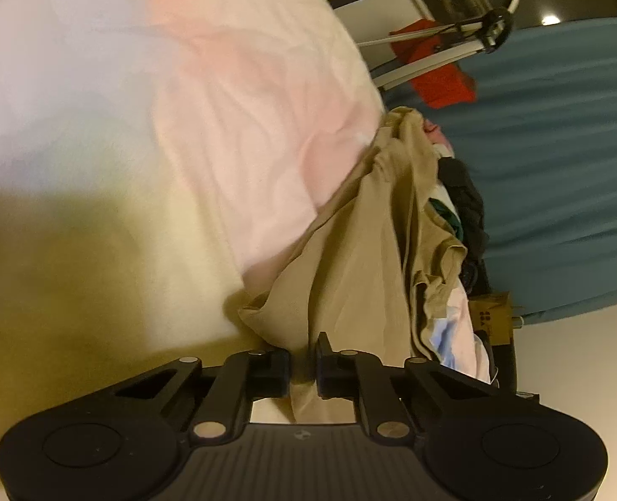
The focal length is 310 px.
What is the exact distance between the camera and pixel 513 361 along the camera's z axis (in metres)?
1.378

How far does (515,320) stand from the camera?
1580mm

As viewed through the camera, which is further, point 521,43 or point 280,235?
point 521,43

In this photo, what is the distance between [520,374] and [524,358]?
110 millimetres

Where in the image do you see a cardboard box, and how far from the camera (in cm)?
[493,315], 142.8 cm

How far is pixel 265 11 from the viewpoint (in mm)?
235

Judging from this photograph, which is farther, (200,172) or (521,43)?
(521,43)

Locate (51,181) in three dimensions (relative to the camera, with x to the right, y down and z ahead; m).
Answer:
(-0.096, -0.027, 0.084)

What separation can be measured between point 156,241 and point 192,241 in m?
0.020

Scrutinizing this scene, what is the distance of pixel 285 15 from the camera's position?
263 mm

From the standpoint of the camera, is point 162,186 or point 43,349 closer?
point 43,349

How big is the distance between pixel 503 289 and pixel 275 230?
5.857ft

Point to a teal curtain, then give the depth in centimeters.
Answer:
(552, 159), 109.7 centimeters

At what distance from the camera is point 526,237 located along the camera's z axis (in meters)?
1.329

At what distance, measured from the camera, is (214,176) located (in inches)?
6.17

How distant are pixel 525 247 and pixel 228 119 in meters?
1.668

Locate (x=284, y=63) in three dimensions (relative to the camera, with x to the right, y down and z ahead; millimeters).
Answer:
(-21, -166, 240)

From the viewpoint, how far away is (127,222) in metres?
0.111

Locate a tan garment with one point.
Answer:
[359,264]

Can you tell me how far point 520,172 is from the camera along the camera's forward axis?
120.9cm
